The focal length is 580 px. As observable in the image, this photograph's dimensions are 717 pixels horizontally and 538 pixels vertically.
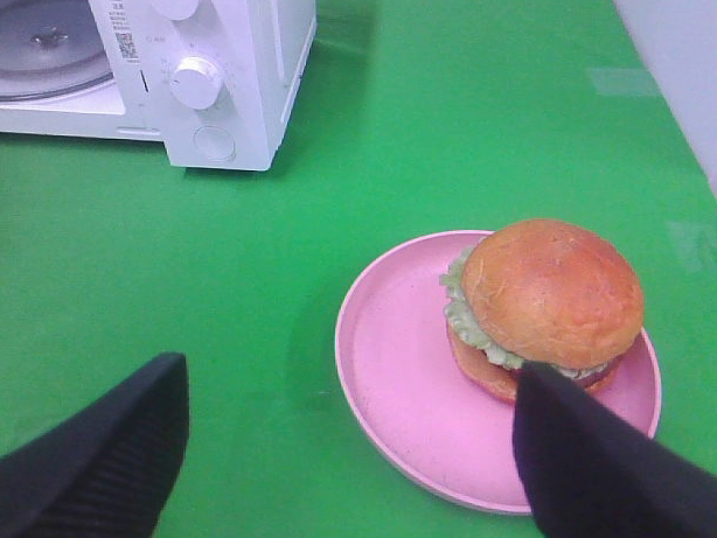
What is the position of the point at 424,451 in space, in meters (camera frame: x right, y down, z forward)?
(0.041, 0.113, 0.368)

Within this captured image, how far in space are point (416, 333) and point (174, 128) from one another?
266mm

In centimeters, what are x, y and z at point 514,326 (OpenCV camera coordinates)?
(8.8, 3.2, 33.1)

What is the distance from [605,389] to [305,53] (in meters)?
0.461

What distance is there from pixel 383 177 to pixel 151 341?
248 mm

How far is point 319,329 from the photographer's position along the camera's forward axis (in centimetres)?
42.9

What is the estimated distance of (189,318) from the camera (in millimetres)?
435

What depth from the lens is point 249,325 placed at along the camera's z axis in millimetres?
431

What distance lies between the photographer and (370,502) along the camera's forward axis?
35.2cm

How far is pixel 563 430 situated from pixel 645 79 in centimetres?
65.8

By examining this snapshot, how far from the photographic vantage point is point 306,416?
386 mm

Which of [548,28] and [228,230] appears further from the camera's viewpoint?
[548,28]

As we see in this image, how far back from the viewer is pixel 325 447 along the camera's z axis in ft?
1.225

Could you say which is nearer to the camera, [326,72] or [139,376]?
[139,376]

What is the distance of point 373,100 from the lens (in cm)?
61.7

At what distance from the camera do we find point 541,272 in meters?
0.333

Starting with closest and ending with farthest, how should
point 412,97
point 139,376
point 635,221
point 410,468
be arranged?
point 139,376
point 410,468
point 635,221
point 412,97

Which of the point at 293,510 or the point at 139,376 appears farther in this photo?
the point at 293,510

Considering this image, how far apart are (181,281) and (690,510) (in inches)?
16.74

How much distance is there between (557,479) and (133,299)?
39.9cm

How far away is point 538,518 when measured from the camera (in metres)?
0.112

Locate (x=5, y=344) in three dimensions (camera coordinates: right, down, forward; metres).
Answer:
(-0.251, 0.054, 0.421)

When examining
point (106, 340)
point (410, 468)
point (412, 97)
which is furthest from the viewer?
point (412, 97)
